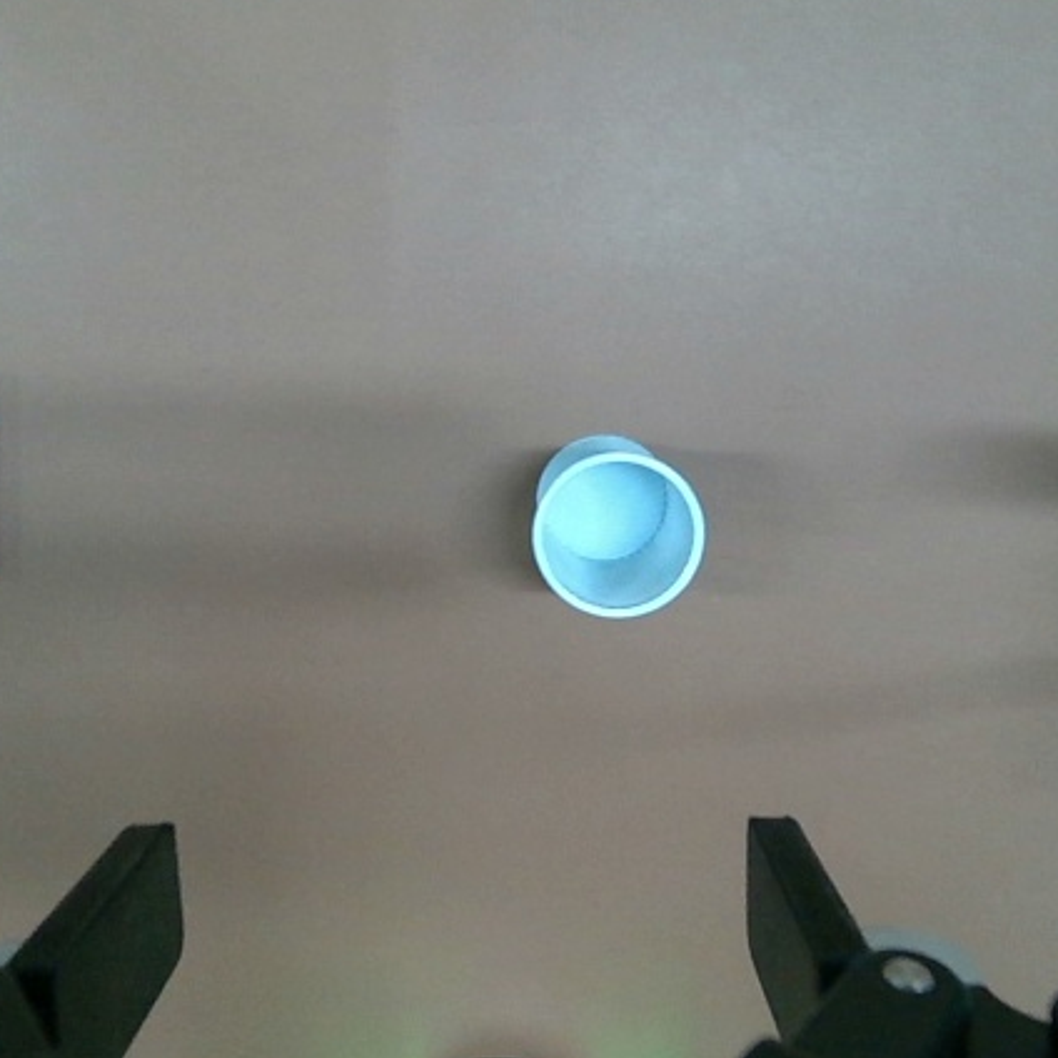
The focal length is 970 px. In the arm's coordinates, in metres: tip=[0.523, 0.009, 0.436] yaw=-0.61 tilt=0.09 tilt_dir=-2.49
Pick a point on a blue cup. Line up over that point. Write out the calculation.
Blue cup: at (620, 525)
Going straight down, the gripper lands at: (522, 438)
Gap right in the picture ~ 0.060 m
Gap up in the picture ~ -0.052 m
Picture right, in the arm's axes = (cos(yaw), sin(yaw)) = (cos(-0.61), sin(-0.61)) = (0.820, -0.573)
Picture up, in the arm's axes = (-sin(yaw), cos(yaw)) = (0.573, 0.820)
Move = gap right * picture right + gap up * picture up = 0.060 * (0.820, -0.573) + (-0.052) * (0.573, 0.820) = (0.019, -0.077) m
Target = tip + move = (0.523, 0.009) + (0.019, -0.077) = (0.542, -0.068) m
Distance to move = sqrt(0.019**2 + (-0.077)**2) = 0.079 m
Lined up to begin with (within 0.02 m)? 0.079 >= 0.02, so no
